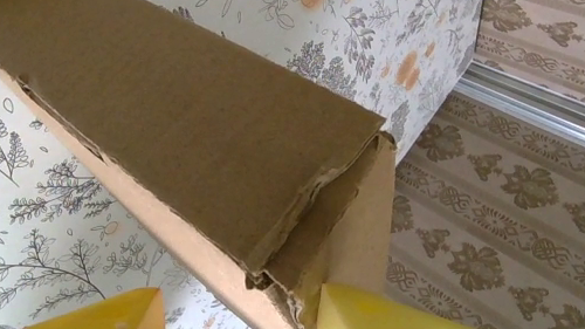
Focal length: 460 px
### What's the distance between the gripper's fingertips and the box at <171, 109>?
~45 mm

